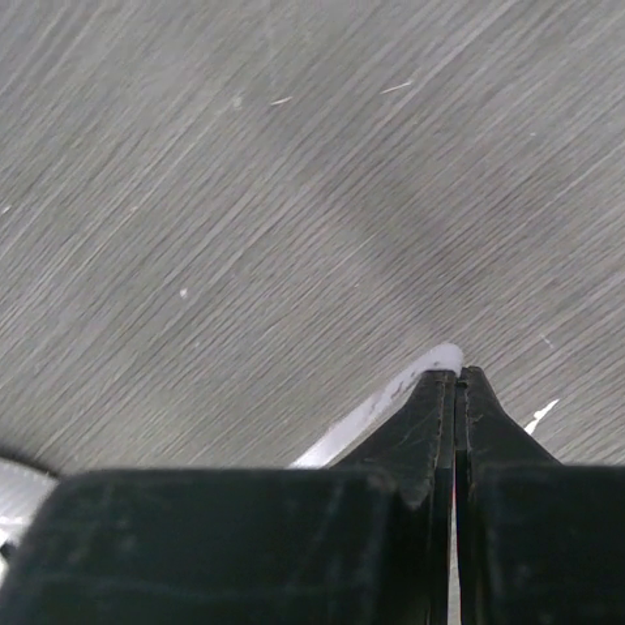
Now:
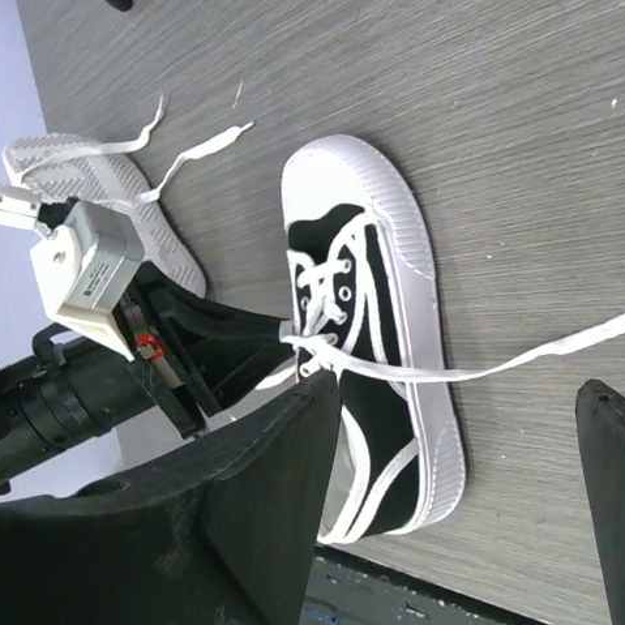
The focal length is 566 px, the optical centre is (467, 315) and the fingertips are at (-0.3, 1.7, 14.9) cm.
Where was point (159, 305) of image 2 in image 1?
out of view
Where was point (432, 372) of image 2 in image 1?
out of view
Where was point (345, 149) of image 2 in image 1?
out of view
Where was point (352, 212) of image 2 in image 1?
out of view
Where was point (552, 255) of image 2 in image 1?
[221, 453]
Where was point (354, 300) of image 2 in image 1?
out of view
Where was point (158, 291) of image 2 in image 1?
out of view
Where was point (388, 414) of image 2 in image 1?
out of view
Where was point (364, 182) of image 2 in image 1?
out of view
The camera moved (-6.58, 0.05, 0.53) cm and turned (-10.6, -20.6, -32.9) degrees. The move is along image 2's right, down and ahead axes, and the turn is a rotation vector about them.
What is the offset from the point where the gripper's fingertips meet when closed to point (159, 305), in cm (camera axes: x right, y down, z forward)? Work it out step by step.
Same point in image 1: out of view, so can't triangulate
Depth ≈ 30.9 cm
Right of the camera ≈ -17.0 cm
Down from the camera ≈ -0.5 cm
From the fingertips = (right, down, depth) - fingertips = (-17.0, -0.5, 30.9) - (-0.3, 1.7, 14.9) = (-16.7, -2.2, 16.0) cm
If I closed now, would that point be between the fingertips? no
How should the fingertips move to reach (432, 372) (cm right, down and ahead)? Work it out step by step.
Same point in image 1: out of view, so can't triangulate
Depth ≈ 32.6 cm
Right of the camera = (x - centre x) * depth / focal length = (432 - 467) * 32.6 / 566 = -2.0 cm
Down from the camera = (y - centre y) * depth / focal length = (372 - 315) * 32.6 / 566 = 3.3 cm
From the fingertips = (right, down, depth) - fingertips = (-2.0, 3.3, 32.6) - (-0.3, 1.7, 14.9) = (-1.7, 1.6, 17.7) cm
If I closed now, would that point be between the fingertips? no
